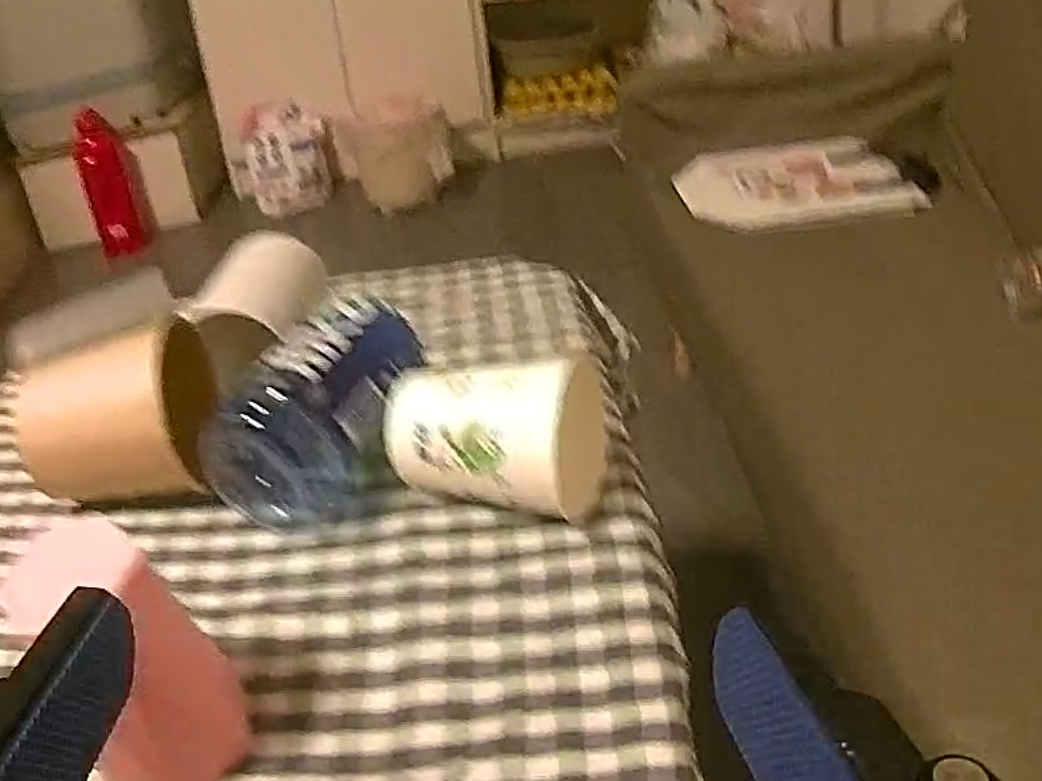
If the blue plastic bottle at (289,450) were in the middle of the frame, which direction, left or right, would the camera turn to put the brown paper cup at (109,421) there instead? Return JSON.
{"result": "left"}
Would you be wrong to say the pink cup at (184,737) is in neither the centre nor the right of the picture? Return JSON.
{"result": "no"}
After a horizontal mirror of the image, is the brown paper cup at (109,421) found to the right or left of the blue plastic bottle at (289,450)? Return JSON.
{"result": "right"}
Picture this frame reflected across its vertical center line. On which side of the white cup at (512,433), left or right, does the pink cup at (184,737) land? Return JSON.
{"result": "right"}
